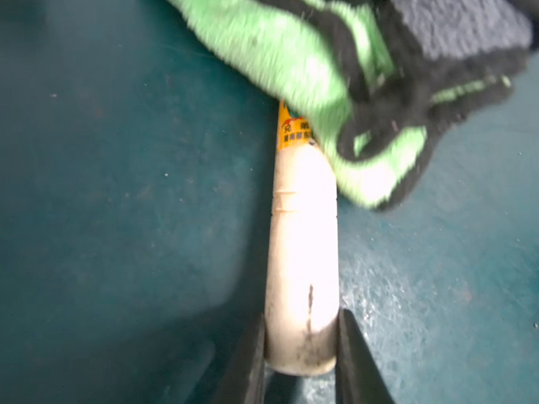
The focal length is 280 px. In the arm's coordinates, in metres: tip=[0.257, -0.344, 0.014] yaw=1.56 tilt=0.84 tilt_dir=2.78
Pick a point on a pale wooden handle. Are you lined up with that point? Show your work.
Pale wooden handle: at (303, 243)
Where the gripper would land if lowered straight down: (299, 333)
Offset right in the picture ≈ -0.005 m
Offset up in the picture ≈ 0.026 m
Picture right, in the arm's axes = (cos(yaw), sin(yaw)) = (cos(1.56), sin(1.56)) = (0.011, 1.000)
Picture up, in the arm's axes = (-sin(yaw), cos(yaw)) = (-1.000, 0.011)
Move = offset right · picture right + offset up · picture up = -0.005 · (0.011, 1.000) + 0.026 · (-1.000, 0.011) = (-0.026, -0.005) m
Target = tip + move = (0.257, -0.344) + (-0.026, -0.005) = (0.231, -0.349) m
Distance to move = √((-0.026)² + (-0.005)²) = 0.026 m
Lined up (within 0.02 m)? 0.026 ≥ 0.02, so no
